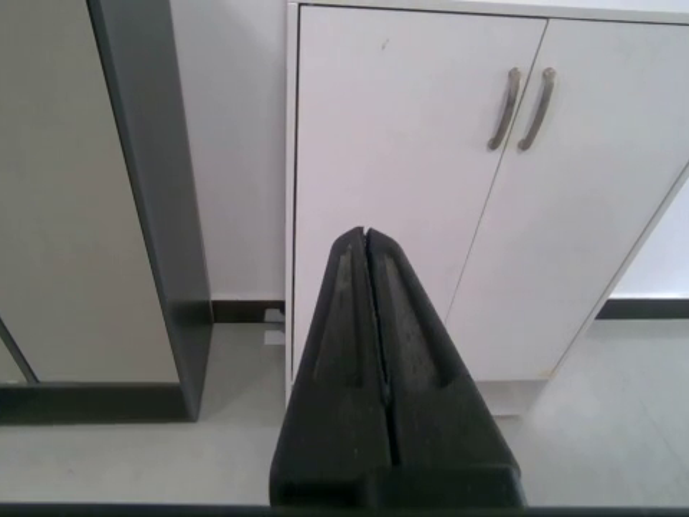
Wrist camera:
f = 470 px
**How far does point x=524, y=375 sit from point x=283, y=201? Report lengths in mm.**
It comes to 539 millimeters.

**How far does point x=270, y=183 sit from point x=135, y=405? Report lengths in mm.**
It comes to 459 millimeters.

**How far does point x=10, y=351 sit from point x=95, y=382? Report lengths in mm.**
It comes to 131 millimeters.

